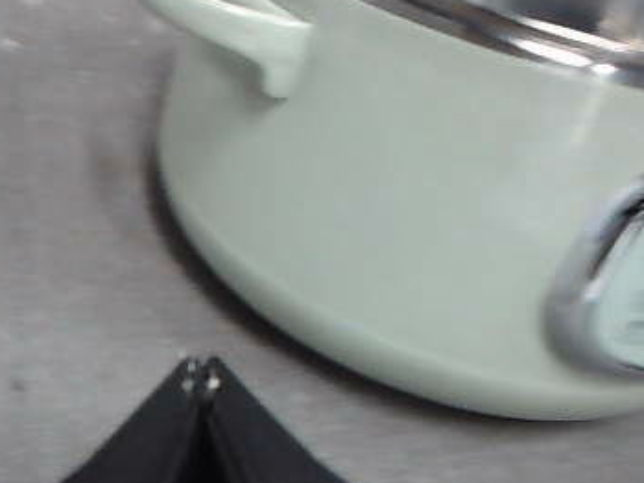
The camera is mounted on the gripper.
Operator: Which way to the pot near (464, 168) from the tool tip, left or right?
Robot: Easy: right.
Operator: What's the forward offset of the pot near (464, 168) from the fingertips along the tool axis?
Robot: About 104 millimetres, forward only.
